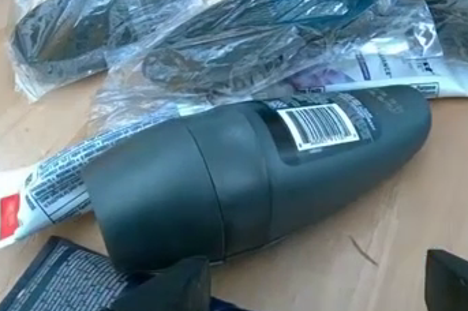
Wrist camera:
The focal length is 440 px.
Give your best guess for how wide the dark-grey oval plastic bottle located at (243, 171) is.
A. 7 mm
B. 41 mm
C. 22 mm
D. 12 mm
B. 41 mm

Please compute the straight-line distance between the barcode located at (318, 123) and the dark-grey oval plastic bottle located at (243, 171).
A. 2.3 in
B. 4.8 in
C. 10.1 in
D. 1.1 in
D. 1.1 in

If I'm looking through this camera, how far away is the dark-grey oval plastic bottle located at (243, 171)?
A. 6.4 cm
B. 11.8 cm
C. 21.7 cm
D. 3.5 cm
B. 11.8 cm

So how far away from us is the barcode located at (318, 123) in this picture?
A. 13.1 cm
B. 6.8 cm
A. 13.1 cm

